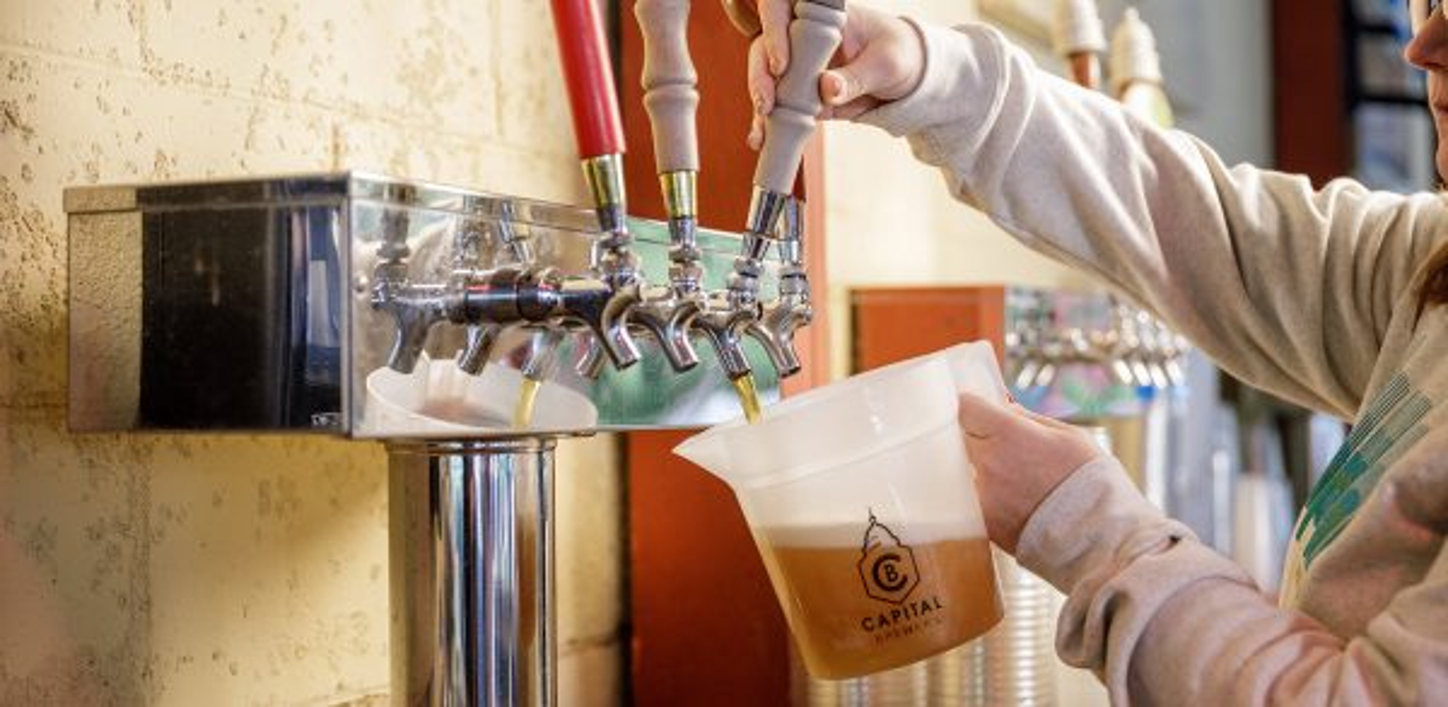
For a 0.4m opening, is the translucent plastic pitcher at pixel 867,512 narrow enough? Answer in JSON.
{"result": true}

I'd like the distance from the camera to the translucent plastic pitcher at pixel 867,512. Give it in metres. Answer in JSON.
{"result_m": 1.42}

